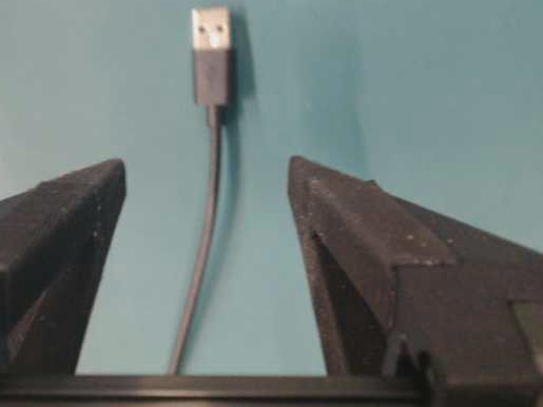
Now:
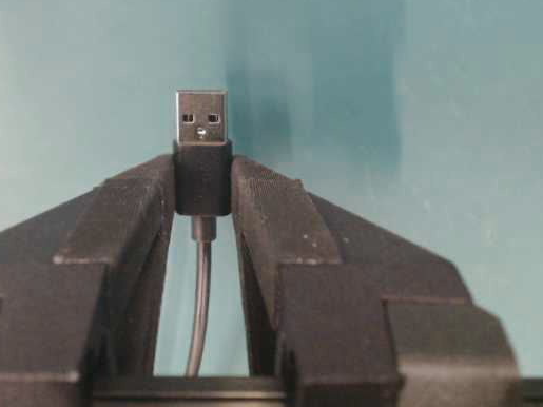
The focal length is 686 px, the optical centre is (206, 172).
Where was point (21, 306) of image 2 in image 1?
on the gripper
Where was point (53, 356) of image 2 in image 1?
on the gripper
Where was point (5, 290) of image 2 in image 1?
on the gripper
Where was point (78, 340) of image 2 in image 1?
on the gripper
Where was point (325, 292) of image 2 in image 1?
on the gripper
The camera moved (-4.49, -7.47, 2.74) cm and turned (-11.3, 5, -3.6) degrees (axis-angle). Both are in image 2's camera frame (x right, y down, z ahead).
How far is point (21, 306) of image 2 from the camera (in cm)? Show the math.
Same point in image 1: it moves with the camera, so can't triangulate
Depth by eye ≈ 7.4 cm
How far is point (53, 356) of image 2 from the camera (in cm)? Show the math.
Same point in image 1: it moves with the camera, so can't triangulate
Depth by eye ≈ 6.6 cm
